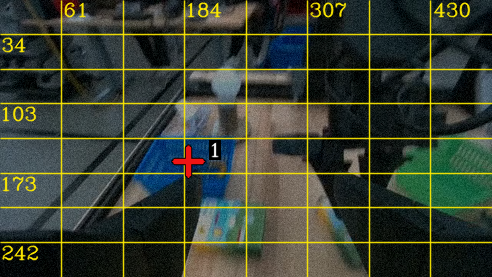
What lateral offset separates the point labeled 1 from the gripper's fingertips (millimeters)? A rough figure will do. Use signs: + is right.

-128

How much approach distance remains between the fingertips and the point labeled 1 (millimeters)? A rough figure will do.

348

